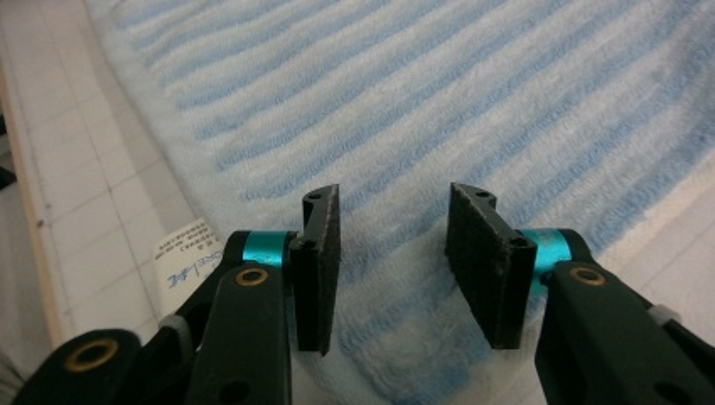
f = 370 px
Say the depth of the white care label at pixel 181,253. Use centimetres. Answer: 12.2 cm from the camera.
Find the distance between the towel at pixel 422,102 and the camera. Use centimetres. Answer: That's 14.3 cm.
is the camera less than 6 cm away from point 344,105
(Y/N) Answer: N
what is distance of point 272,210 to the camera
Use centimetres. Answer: Looks like 12.6 cm.
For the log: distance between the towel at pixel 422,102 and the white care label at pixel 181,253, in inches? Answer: Estimated: 4.1 in.
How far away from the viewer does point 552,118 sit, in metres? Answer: About 0.132 m from the camera.
